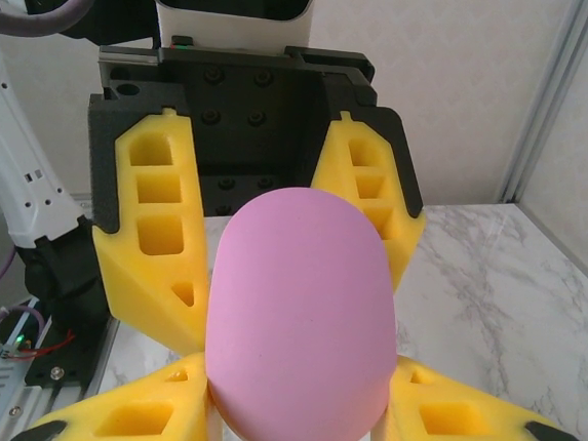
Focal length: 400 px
Input: Report the point-to-point distance between the spot at pixel <145, 120> and the spot at pixel <41, 397>.
A: 20.7 cm
B: 30.8 cm
C: 13.9 cm
D: 45.9 cm
Output: D
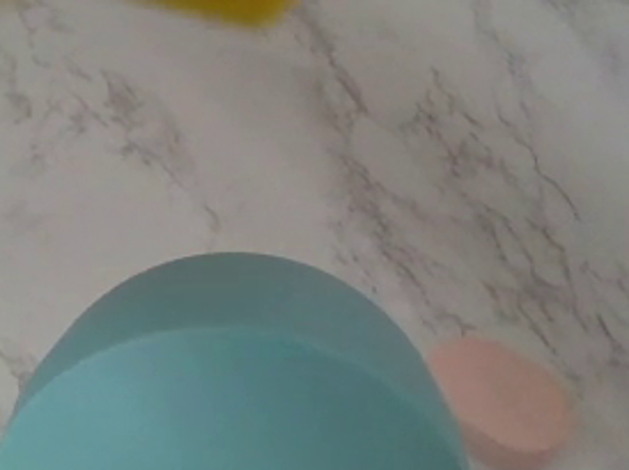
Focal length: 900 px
Input: Report the point-to-point distance between the spot at pixel <233, 361> and the spot at pixel <317, 459>.
Output: 0.9 cm.
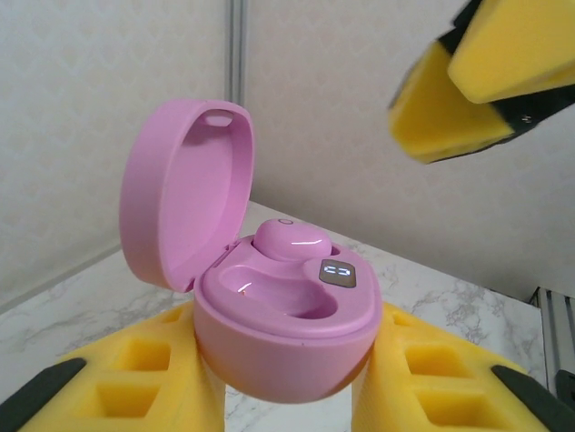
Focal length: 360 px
Input: Report the point-to-point distance between the spot at pixel <514, 186> and the spot at pixel <354, 142>.
A: 31.1 cm
B: 273.6 cm
C: 132.5 cm
D: 64.2 cm
Output: A
